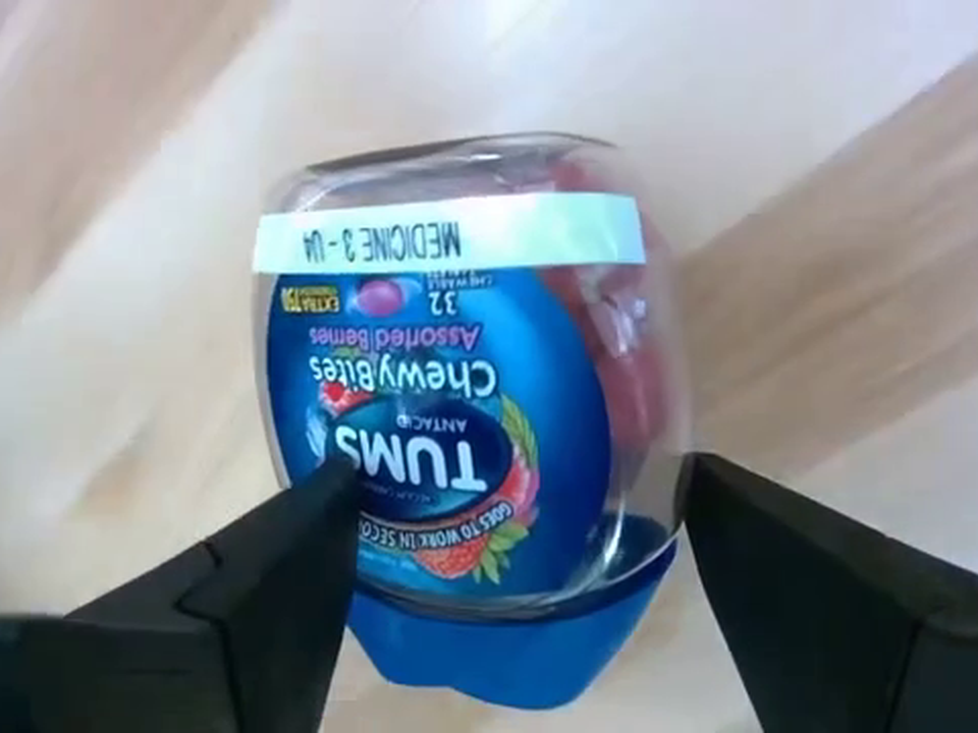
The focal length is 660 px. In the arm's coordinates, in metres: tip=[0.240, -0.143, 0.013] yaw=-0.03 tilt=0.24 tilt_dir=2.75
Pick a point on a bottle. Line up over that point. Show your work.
Bottle: at (469, 365)
Going straight down, the gripper lands at: (522, 487)
Offset right in the picture ≈ -0.006 m
Offset up in the picture ≈ 0.024 m
Picture right, in the arm's axes = (cos(yaw), sin(yaw)) = (cos(-0.03), sin(-0.03)) = (1.000, -0.030)
Picture up, in the arm's axes = (-sin(yaw), cos(yaw)) = (0.030, 1.000)
Move = offset right × picture right + offset up × picture up = -0.006 × (1.000, -0.030) + 0.024 × (0.030, 1.000) = (-0.005, 0.024) m
Target = tip + move = (0.240, -0.143) + (-0.005, 0.024) = (0.235, -0.119) m
Distance to move = √((-0.005)² + 0.024²) = 0.025 m
Already lined up (within 0.02 m)? 0.025 ≥ 0.02, so no
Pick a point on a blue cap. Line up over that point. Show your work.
Blue cap: at (524, 664)
Going straight down, the gripper lands at: (522, 487)
Offset right in the picture ≈ 0.003 m
Offset up in the picture ≈ -0.023 m
Picture right, in the arm's axes = (cos(yaw), sin(yaw)) = (cos(-0.03), sin(-0.03)) = (1.000, -0.030)
Picture up, in the arm's axes = (-sin(yaw), cos(yaw)) = (0.030, 1.000)
Move = offset right × picture right + offset up × picture up = 0.003 × (1.000, -0.030) + (-0.023) × (0.030, 1.000) = (0.002, -0.023) m
Target = tip + move = (0.240, -0.143) + (0.002, -0.023) = (0.242, -0.166) m
Distance to move = √(0.002² + (-0.023)²) = 0.023 m
Already lined up (within 0.02 m)? 0.023 ≥ 0.02, so no
